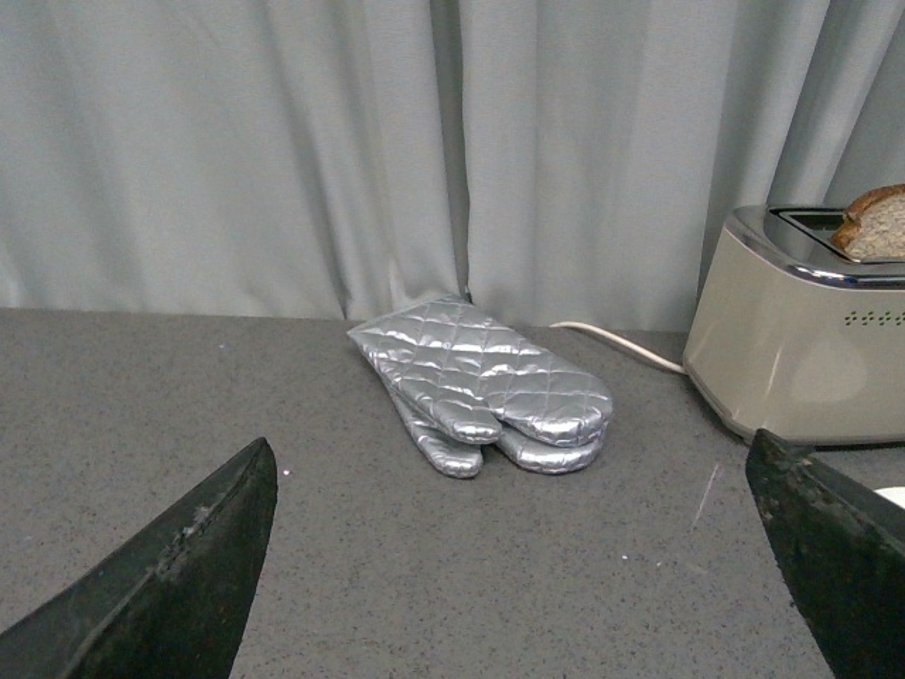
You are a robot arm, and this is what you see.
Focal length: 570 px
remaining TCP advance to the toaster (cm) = 31.3
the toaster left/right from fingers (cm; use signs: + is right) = +26.8
